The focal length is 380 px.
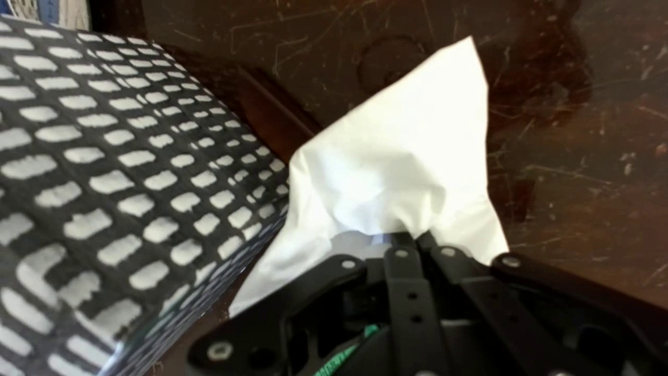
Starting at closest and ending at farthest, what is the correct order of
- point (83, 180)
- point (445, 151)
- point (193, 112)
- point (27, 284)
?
point (27, 284) < point (83, 180) < point (445, 151) < point (193, 112)

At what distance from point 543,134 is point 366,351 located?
0.417 ft

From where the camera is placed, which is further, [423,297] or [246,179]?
[246,179]

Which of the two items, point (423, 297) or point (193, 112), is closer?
point (423, 297)

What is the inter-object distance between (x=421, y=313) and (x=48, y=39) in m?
0.143

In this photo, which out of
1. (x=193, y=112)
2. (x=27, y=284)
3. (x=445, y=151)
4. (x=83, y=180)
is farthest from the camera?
(x=193, y=112)

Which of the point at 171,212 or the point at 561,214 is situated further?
the point at 561,214

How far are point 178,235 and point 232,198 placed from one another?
1.23 inches

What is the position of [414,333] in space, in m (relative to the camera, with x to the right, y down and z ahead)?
(0.017, 0.031, 0.083)

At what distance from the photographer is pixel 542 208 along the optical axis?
0.560 feet

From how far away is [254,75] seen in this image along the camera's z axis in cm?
18.6

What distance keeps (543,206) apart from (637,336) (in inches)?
3.38

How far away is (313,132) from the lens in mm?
185

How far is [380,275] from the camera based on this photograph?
12.3 centimetres

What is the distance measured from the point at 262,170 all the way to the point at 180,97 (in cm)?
4.6

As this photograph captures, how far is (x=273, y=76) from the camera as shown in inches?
7.27

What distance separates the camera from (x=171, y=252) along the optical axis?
0.095 meters

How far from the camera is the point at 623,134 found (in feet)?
0.517

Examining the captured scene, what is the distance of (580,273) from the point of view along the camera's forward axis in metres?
0.174

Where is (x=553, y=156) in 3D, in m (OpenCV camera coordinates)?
(0.093, -0.015, 0.165)

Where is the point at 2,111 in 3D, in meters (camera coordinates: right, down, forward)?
(-0.080, -0.019, 0.092)

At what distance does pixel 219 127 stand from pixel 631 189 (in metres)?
0.176

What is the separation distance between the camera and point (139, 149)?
11.6 cm
